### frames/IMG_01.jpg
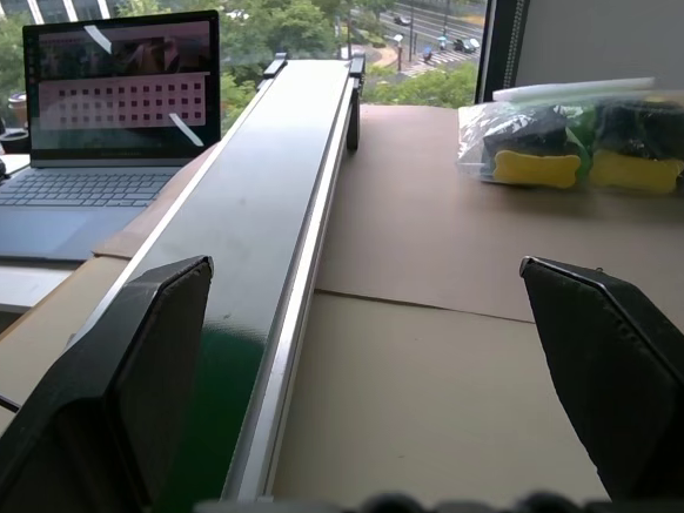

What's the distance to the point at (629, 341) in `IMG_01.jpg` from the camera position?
7.1 cm
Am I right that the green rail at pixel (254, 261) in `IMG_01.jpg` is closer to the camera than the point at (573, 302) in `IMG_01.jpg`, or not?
No
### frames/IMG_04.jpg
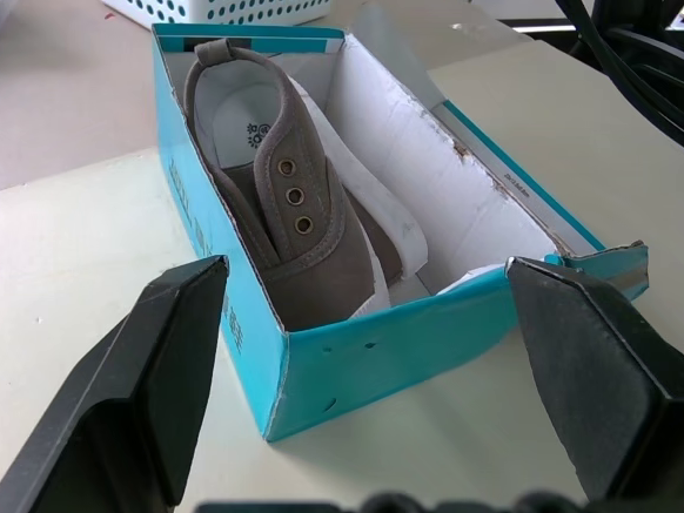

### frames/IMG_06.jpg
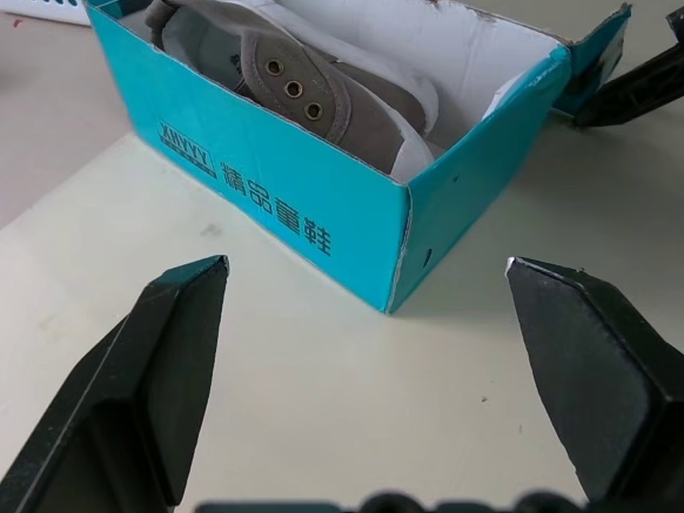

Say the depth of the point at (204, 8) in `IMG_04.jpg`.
38.5 cm
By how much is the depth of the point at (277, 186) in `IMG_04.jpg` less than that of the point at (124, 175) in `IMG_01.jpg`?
42.8 cm
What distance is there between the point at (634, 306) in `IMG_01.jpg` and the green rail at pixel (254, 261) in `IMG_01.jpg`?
18.3 cm
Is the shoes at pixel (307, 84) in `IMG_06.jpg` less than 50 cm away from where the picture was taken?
Yes
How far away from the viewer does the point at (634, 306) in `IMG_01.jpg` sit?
7.5 cm
